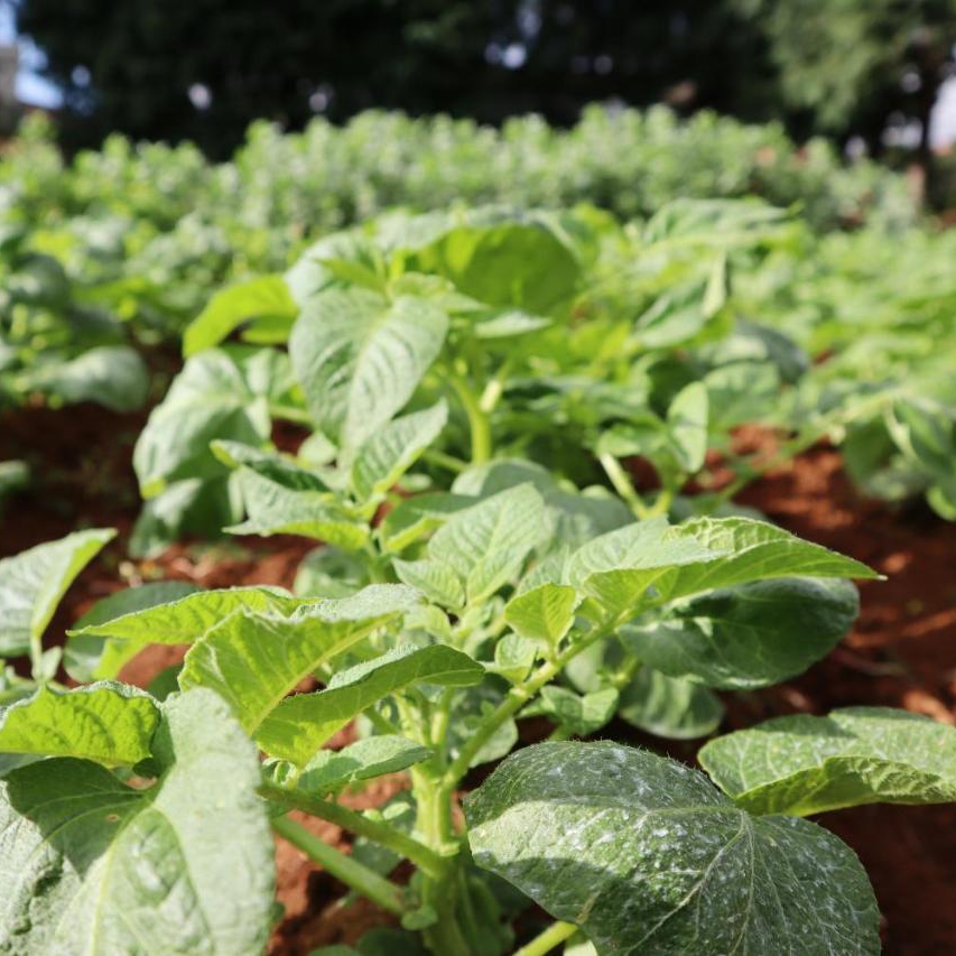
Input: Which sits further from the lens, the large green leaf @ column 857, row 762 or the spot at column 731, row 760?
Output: The spot at column 731, row 760.
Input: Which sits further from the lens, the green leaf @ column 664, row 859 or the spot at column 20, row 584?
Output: The spot at column 20, row 584.
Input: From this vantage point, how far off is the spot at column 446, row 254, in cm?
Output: 49.4 centimeters.
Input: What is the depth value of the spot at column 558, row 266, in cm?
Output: 50.2 centimeters.
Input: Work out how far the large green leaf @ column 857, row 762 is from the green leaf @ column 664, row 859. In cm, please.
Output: 5.7 centimeters.
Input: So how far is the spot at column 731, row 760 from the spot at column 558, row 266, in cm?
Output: 23.4 centimeters.
